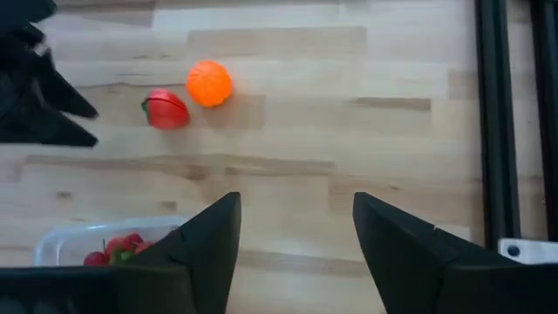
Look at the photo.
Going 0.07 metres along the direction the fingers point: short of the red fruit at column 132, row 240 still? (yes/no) yes
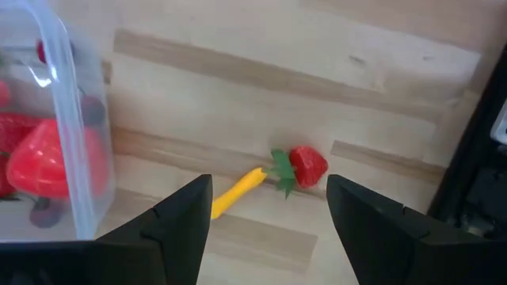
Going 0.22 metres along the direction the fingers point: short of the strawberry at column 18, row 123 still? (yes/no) no
